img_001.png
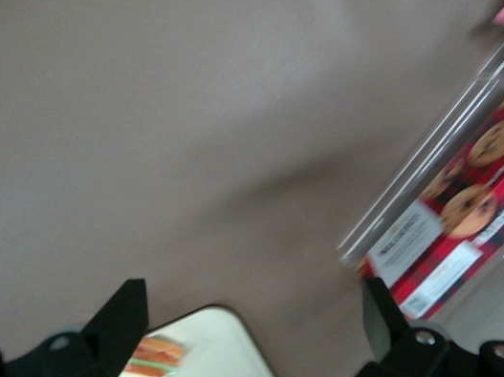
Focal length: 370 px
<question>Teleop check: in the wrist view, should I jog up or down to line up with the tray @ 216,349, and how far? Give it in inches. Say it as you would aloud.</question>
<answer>down by eight inches</answer>
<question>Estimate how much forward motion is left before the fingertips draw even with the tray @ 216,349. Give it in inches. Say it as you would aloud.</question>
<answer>ten inches</answer>
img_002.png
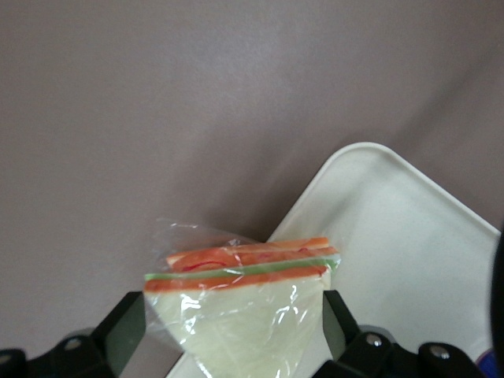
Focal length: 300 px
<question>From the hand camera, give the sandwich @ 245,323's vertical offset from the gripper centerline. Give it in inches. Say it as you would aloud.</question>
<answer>down by one inch</answer>
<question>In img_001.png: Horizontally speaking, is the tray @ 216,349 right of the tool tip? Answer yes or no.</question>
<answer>no</answer>
